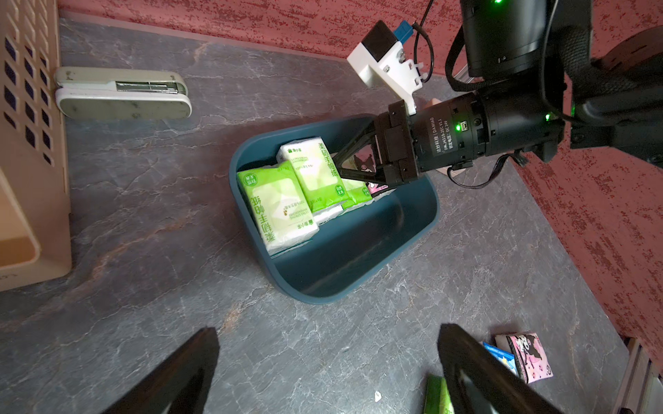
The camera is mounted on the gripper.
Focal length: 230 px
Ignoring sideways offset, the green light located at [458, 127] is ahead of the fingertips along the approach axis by 14.4 centimetres.
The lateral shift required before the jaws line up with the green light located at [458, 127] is 11.1 centimetres to the right.
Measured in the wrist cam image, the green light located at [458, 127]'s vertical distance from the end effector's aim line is 5.4 centimetres up.
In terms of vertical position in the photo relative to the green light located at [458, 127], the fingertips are further down.
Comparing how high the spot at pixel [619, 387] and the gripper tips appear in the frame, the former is lower.
